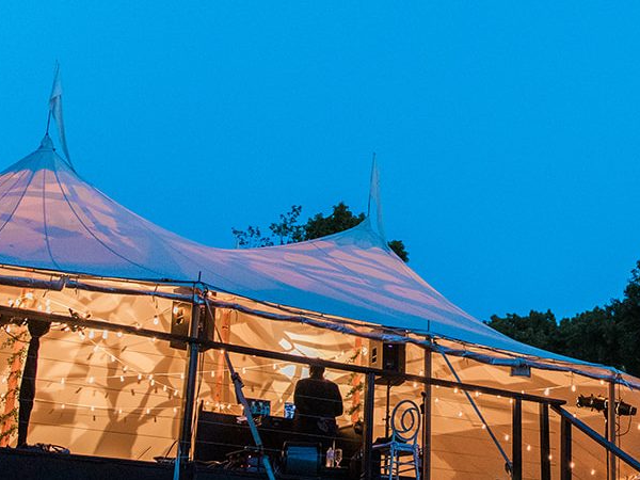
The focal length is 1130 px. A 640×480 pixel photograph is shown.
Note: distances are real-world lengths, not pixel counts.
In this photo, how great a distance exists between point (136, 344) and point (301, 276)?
1934 mm

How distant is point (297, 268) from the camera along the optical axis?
1167cm

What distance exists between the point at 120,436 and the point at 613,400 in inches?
185

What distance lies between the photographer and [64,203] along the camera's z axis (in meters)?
10.2

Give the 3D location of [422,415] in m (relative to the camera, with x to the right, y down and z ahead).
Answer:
(0.71, 1.22, 7.86)

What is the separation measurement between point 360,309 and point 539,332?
27059 millimetres

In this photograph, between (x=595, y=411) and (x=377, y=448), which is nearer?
(x=377, y=448)

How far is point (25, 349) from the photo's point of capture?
9.35m

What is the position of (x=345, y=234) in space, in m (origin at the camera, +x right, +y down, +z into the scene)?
(0.31, -0.07, 13.75)

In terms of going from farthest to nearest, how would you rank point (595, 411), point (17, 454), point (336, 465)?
point (595, 411) → point (336, 465) → point (17, 454)

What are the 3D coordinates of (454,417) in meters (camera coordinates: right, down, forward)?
(1.31, 1.74, 10.99)

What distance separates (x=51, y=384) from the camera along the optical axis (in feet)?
30.8

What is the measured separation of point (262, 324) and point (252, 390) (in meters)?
0.61

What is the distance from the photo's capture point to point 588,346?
1347 inches

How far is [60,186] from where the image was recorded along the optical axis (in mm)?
10528

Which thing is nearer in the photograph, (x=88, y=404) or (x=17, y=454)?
(x=17, y=454)

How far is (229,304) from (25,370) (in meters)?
2.15

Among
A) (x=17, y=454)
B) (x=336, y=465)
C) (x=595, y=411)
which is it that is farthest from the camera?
(x=595, y=411)

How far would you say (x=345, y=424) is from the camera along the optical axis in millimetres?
10589

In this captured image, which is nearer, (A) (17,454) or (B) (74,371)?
(A) (17,454)

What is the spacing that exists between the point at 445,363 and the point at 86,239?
11.6 feet

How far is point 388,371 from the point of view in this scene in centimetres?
679

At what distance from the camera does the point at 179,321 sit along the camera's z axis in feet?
31.9
